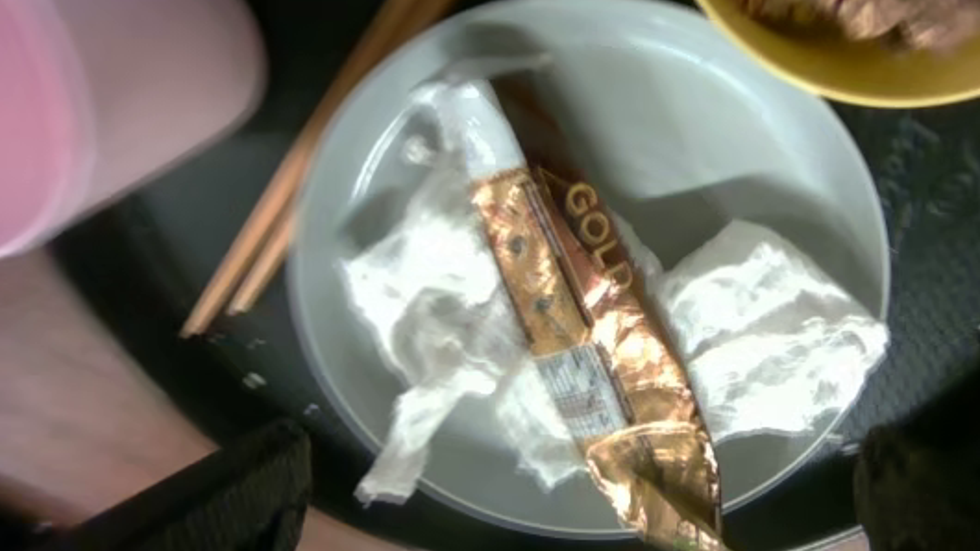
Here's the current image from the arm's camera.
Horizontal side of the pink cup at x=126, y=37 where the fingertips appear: right
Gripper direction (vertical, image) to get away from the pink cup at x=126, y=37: down.
